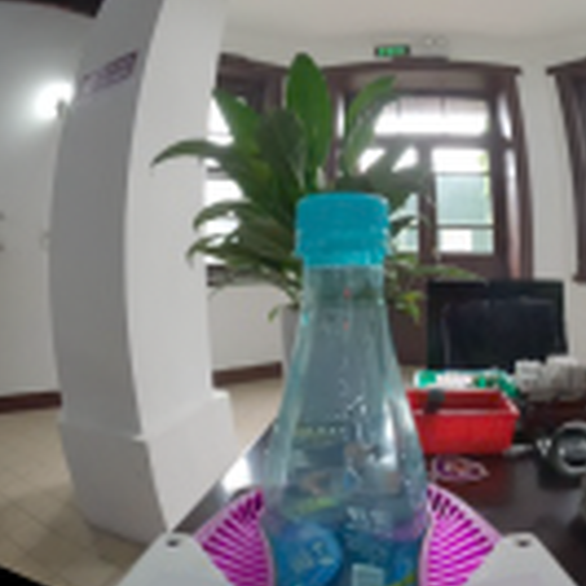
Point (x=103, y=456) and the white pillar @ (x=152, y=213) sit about eighty centimetres from each other.
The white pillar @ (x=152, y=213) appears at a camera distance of one hundred fourteen centimetres.
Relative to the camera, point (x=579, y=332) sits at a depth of two hundred sixty-nine centimetres.
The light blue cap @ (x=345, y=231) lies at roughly ten centimetres from the camera.
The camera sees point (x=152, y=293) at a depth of one hundred fifteen centimetres.
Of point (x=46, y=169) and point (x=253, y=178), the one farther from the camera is point (x=46, y=169).
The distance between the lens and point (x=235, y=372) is three hundred forty-nine centimetres.
